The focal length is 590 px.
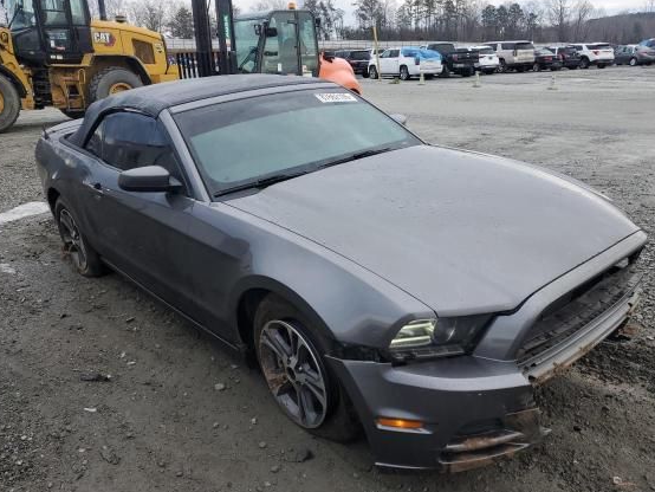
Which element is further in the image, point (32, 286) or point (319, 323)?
point (32, 286)

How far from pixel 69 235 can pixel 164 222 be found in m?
2.12

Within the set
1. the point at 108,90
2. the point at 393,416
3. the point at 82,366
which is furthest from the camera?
the point at 108,90

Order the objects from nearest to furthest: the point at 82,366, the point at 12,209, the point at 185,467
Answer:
the point at 185,467 → the point at 82,366 → the point at 12,209

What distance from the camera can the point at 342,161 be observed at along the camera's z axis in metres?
3.52

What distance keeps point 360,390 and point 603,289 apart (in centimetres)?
131

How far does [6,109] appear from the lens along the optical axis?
40.8 feet

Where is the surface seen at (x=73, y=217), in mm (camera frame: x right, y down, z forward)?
(-1976, -225, 4670)

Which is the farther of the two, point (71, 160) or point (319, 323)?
point (71, 160)

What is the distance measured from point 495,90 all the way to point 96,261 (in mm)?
19219

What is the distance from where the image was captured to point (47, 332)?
13.2 feet

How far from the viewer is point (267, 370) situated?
2940mm

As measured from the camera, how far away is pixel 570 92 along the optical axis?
19309mm

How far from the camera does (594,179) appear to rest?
7100 mm

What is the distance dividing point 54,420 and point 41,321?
52.2 inches

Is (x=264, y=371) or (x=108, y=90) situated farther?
(x=108, y=90)

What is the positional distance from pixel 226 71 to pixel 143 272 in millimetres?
10975

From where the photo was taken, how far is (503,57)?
34.3 m

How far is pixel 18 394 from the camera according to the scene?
3335 millimetres

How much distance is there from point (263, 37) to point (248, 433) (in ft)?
40.6

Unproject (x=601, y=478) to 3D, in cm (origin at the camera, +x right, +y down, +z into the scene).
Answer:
(114, 97, 242)

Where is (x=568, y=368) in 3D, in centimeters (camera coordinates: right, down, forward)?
(99, 51, 241)

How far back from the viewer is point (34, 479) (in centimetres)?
267
